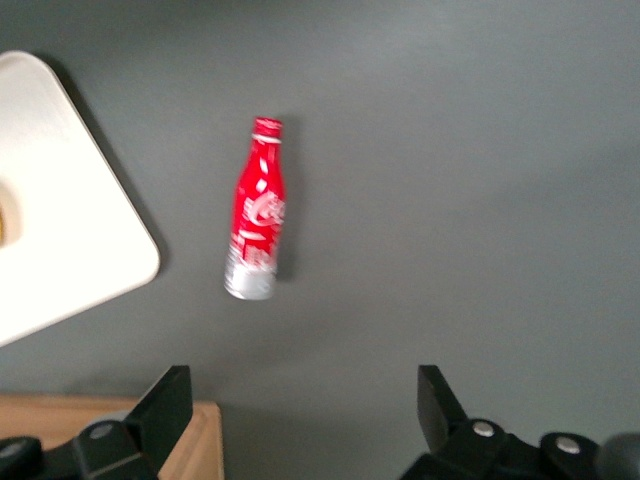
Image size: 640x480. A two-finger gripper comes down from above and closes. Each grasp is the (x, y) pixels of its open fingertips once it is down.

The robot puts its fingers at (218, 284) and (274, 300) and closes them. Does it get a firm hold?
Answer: No

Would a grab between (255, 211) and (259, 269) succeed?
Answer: No

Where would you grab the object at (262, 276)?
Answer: [[227, 203], [293, 214]]

